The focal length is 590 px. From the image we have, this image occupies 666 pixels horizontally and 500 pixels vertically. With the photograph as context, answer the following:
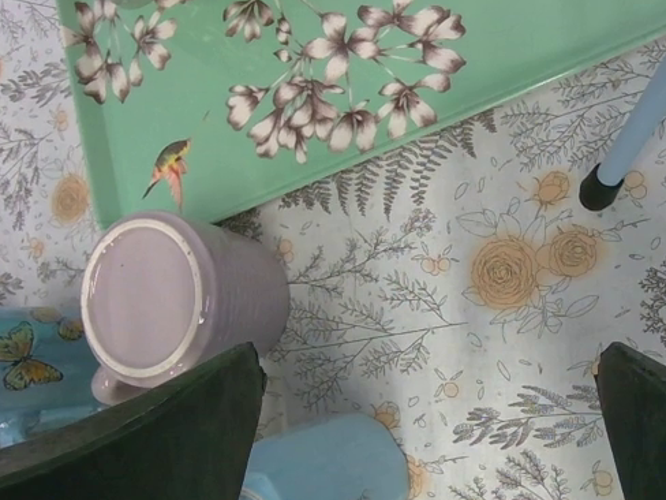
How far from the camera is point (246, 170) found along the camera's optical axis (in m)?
0.433

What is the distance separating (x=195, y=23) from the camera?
46.9 cm

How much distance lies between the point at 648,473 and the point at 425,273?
25.9cm

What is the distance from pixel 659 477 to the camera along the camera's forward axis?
0.098 metres

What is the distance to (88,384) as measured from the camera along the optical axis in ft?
1.396

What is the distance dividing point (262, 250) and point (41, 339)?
150 millimetres

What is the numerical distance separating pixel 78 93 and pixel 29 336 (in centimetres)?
20.3

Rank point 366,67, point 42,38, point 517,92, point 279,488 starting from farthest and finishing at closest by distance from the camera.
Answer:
point 42,38
point 366,67
point 517,92
point 279,488

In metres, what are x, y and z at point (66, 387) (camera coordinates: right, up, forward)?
(-0.172, -0.091, 0.413)

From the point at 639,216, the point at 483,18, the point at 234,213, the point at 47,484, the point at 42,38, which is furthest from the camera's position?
the point at 42,38

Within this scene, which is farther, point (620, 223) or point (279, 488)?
point (620, 223)

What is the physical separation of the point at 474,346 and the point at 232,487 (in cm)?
23.5

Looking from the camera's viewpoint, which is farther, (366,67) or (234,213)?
(234,213)

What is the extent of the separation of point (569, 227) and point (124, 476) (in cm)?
28.9

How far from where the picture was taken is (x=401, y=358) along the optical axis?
0.364 metres

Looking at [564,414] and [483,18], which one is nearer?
[564,414]

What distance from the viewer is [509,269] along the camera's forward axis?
13.23 inches

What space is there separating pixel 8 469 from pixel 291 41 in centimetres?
38.4

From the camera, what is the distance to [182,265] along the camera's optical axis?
1.137 ft

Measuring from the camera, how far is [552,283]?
323 mm

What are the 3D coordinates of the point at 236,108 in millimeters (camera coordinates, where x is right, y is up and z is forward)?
(-66, 100, 442)

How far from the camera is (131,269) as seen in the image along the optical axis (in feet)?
1.203

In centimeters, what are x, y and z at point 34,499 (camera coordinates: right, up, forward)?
(-3.3, -2.8, 7.1)
